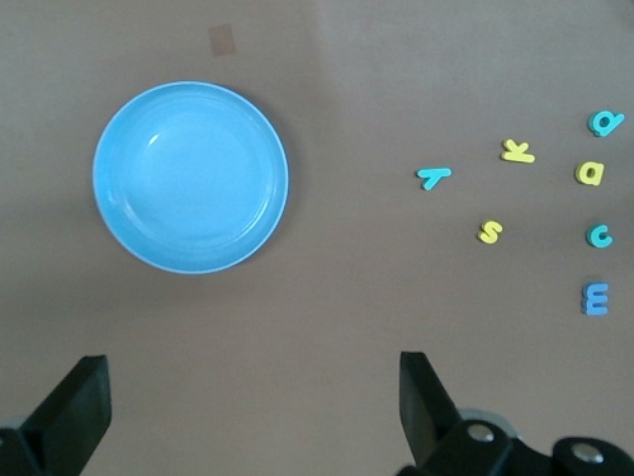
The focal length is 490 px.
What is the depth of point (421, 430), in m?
0.124
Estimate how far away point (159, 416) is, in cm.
56.3
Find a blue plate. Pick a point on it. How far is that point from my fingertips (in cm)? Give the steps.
Where the fingertips would meet: pixel (257, 362), depth ≈ 16.4 cm
Blue plate: pixel (192, 178), depth ≈ 52.0 cm
Ahead = object depth − fingertip depth = 52.0 − 16.4 = 35.6 cm
Right of the fingertips ≈ -9.1 cm
Down from the fingertips ≈ -6.1 cm
Straight-line distance = √(ahead² + right² + down²) = √(35.6² + (-9.1)² + (-6.1)²) = 37.2 cm
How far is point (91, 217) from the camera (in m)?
0.530
